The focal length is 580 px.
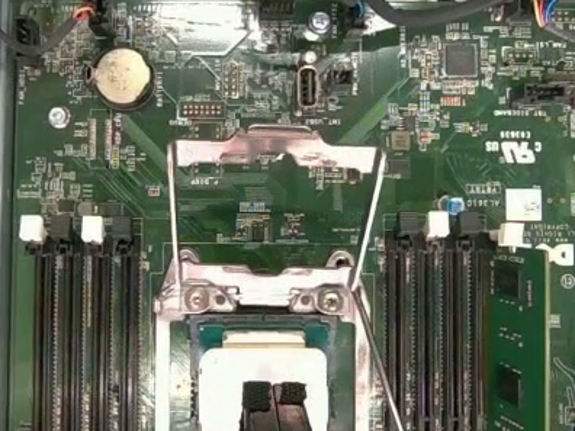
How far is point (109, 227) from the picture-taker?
0.622 ft

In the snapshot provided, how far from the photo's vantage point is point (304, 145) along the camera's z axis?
8.16 inches

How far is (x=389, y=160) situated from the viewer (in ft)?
0.692

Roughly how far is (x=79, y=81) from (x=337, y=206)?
4.09 inches

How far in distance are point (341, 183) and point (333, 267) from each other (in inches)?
1.19

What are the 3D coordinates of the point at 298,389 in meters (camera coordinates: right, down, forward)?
(0.003, 0.047, 0.159)

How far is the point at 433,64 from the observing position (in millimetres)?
212

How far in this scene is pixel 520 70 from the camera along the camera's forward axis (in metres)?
0.215

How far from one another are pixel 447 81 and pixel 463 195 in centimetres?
4.2

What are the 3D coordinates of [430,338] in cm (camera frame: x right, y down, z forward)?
(5.0, 4.3, 21.0)

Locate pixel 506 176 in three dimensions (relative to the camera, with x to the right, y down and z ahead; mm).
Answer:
(79, -14, 214)

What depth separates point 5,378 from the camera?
0.198 meters

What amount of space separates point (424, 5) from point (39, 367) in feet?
0.624

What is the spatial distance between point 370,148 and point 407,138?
0.014 m

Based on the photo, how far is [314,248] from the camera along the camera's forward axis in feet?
0.684

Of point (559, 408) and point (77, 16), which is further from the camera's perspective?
point (559, 408)

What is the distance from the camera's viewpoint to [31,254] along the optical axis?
0.196 m

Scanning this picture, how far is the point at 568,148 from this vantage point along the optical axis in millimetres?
216

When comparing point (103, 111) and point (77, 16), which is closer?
point (77, 16)

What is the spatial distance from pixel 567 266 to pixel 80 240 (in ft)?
0.569

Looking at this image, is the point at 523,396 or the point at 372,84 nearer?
the point at 523,396
